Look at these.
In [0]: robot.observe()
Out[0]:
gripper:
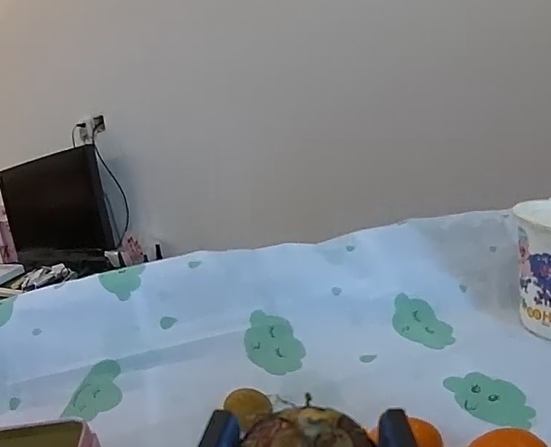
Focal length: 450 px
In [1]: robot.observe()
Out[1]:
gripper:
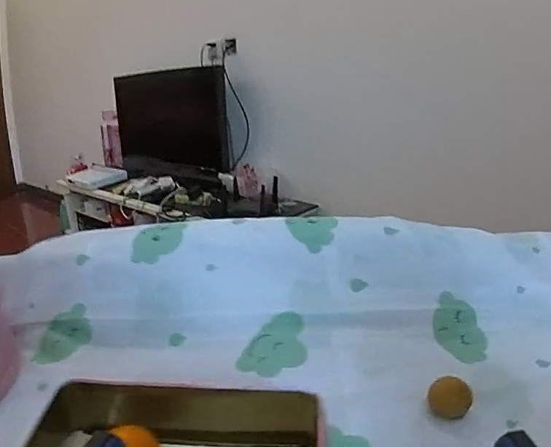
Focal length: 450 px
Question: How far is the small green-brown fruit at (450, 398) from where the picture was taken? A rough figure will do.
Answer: It's roughly 237 mm from the lens.

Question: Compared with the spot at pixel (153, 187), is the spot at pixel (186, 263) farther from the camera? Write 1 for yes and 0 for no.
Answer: 0

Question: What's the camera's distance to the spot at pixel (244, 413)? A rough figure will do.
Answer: I'd say 220 mm.

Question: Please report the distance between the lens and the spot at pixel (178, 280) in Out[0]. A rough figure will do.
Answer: That's 368 mm.

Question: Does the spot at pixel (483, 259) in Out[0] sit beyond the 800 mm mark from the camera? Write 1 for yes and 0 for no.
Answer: 0

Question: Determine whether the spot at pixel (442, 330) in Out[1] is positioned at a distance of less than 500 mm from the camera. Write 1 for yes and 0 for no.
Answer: 1

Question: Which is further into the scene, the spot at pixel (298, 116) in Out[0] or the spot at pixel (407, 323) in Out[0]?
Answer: The spot at pixel (298, 116) in Out[0] is more distant.

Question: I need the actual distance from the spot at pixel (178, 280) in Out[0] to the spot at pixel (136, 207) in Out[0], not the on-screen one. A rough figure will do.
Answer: Around 1453 mm, point to point.

